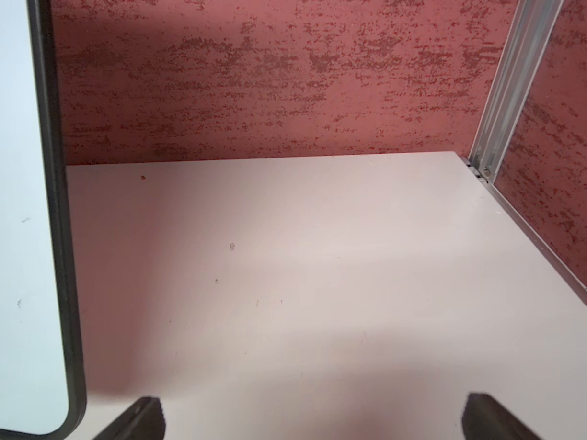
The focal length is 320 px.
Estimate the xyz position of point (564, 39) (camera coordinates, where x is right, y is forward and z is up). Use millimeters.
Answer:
(306, 354, 189)

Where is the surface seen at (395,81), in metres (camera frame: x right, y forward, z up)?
(0.137, 0.430, 0.171)

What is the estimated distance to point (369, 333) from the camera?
0.246 m

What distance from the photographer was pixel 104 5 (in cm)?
37.6

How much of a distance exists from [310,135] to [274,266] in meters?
0.229

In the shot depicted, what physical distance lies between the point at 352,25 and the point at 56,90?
0.355 m

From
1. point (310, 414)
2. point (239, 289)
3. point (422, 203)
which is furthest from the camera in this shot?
point (422, 203)

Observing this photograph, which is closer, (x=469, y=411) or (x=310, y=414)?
(x=469, y=411)

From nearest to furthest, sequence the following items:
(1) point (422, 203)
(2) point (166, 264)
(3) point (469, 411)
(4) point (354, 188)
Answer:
1. (3) point (469, 411)
2. (2) point (166, 264)
3. (1) point (422, 203)
4. (4) point (354, 188)

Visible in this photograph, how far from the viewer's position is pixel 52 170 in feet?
0.426

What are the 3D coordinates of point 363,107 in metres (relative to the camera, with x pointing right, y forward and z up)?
(0.098, 0.447, 0.145)

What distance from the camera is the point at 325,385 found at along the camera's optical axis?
217 mm

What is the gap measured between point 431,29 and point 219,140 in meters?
0.307

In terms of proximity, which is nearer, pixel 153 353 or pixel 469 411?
pixel 469 411

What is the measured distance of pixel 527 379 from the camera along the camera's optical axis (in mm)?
212

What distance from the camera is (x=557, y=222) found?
0.369 metres

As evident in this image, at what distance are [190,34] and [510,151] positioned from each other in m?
0.448

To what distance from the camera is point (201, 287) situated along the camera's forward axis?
29.0cm

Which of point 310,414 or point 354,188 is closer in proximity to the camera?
point 310,414

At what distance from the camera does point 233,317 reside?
0.867ft

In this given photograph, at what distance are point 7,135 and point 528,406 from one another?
0.307 m

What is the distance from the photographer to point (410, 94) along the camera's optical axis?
440mm

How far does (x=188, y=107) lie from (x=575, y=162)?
46.8 centimetres
